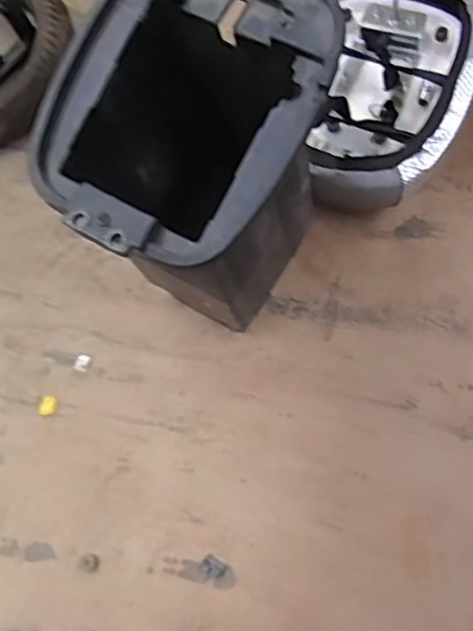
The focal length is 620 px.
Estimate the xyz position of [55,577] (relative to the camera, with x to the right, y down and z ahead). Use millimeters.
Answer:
(-214, 318, 790)

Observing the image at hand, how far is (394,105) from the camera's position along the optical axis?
2.779 feet

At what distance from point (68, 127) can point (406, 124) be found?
0.431 meters

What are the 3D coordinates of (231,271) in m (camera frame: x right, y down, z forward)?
(-0.002, -0.047, 0.662)

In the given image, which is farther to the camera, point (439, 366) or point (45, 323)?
point (45, 323)

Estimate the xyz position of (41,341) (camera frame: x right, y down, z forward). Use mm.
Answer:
(-261, 36, 894)

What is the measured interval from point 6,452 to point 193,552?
0.924 feet

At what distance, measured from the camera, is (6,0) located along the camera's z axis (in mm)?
947

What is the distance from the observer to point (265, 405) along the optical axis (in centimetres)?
80.3

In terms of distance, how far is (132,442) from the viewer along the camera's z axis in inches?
32.55

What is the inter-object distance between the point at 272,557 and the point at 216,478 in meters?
0.117

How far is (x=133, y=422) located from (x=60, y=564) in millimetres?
188

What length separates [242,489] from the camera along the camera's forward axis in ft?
2.540

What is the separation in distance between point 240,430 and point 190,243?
12.53 inches

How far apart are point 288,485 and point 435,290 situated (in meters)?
0.317

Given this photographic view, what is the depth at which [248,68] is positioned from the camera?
609 millimetres

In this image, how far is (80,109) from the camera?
61.7 cm

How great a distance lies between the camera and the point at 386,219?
2.774 feet

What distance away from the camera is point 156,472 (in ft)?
2.656
